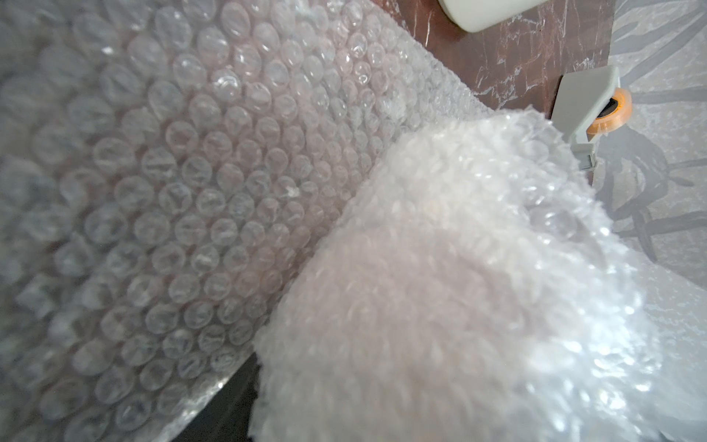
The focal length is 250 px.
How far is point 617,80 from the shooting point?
278mm

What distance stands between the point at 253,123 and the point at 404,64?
9.5cm

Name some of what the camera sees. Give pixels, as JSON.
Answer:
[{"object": "rounded bulge", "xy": [440, 275]}]

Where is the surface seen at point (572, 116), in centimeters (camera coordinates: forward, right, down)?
(28.4, 25.4, -11.0)

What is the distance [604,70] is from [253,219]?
15.99 inches

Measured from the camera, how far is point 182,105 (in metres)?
0.080

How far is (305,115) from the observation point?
0.345 feet

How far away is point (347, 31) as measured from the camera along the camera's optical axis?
0.373 ft

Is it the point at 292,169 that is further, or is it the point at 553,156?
the point at 292,169

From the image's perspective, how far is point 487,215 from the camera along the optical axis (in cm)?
6.5

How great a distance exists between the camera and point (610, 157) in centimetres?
51.7

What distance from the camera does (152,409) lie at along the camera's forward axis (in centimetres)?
8.5

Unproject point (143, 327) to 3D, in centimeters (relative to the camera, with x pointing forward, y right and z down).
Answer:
(8.1, -6.8, 3.3)

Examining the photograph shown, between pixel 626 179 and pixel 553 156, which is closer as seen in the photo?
pixel 553 156

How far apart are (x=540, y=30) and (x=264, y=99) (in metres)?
0.315

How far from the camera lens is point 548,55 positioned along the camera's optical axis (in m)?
0.278

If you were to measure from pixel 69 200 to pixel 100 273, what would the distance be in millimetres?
21
